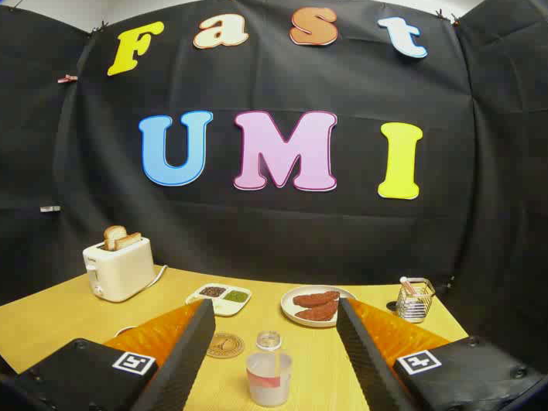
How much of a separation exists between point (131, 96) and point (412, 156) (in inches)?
46.36

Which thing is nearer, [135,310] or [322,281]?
[135,310]

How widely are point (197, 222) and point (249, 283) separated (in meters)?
0.32

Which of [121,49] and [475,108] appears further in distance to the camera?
[121,49]

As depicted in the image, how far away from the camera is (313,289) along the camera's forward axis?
0.67 m

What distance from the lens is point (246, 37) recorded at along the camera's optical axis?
2.641ft

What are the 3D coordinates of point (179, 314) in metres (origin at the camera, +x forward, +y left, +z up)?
(0.121, 0.053, -0.069)

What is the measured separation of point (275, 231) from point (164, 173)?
484mm

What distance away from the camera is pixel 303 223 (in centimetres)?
84.7

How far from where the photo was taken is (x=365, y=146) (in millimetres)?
803

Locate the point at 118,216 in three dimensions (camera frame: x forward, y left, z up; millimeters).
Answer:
(940, 663, -58)

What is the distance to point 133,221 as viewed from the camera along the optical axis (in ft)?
3.04

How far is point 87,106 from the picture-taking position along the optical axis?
3.029 feet

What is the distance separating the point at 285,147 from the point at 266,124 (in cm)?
11.6

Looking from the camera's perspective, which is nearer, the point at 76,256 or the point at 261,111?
the point at 261,111

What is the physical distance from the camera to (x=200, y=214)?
89.2cm

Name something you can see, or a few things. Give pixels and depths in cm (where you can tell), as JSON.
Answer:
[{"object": "yellow wooden table", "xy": [35, 327]}, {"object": "plate", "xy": [313, 306], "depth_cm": 59.2}, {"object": "round brown coaster", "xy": [224, 345], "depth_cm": 41.7}, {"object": "two-well dish", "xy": [219, 298], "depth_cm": 63.6}, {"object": "wire basket", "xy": [416, 299]}, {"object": "toaster", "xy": [120, 275], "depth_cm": 56.0}]

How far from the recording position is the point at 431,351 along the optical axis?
67 mm
